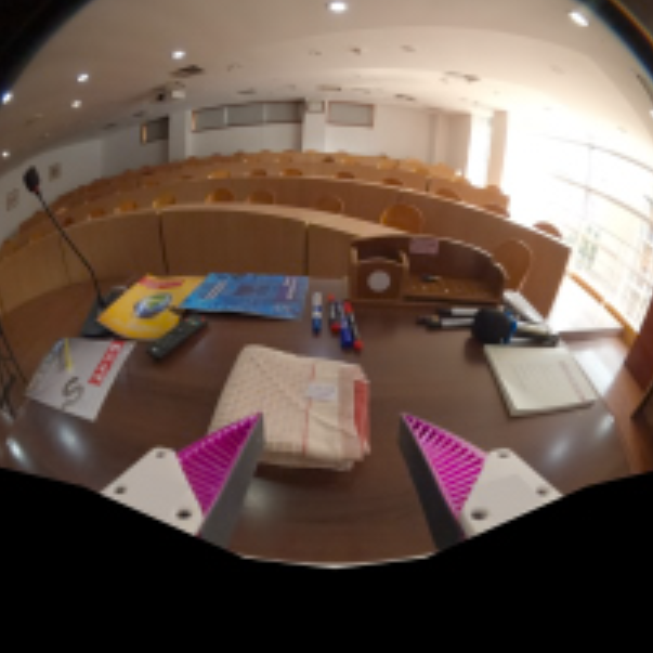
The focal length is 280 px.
Tell me whether pixel (173, 238) is closer to the camera than pixel (303, 537). True or false? False.
If I'm looking through this camera, how far away is pixel (553, 320)? (in cm) ~220.6 centimetres.
Check whether pixel (488, 423) lies at a greater depth than pixel (261, 300). True or false? False.
Tell me the distance from the viewpoint to pixel (183, 423). (in cm) ~35.8 centimetres.
